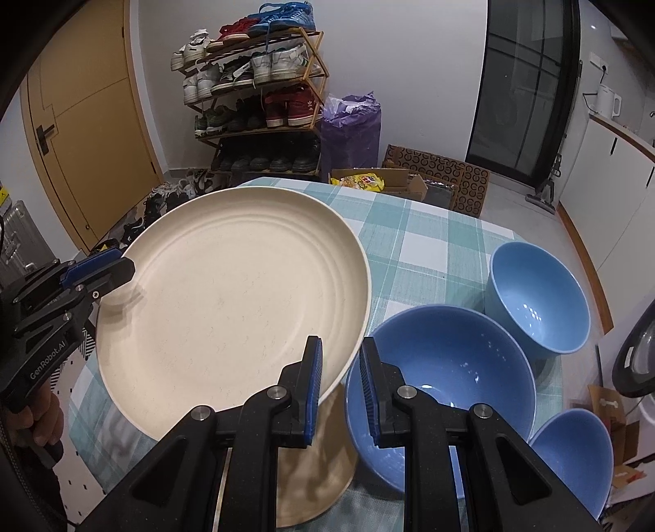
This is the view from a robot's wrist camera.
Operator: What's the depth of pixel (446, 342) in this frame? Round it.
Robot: 23 cm
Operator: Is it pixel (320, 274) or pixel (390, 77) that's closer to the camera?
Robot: pixel (320, 274)
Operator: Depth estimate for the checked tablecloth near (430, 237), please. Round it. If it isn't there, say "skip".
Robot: 41 cm
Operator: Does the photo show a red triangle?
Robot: nope
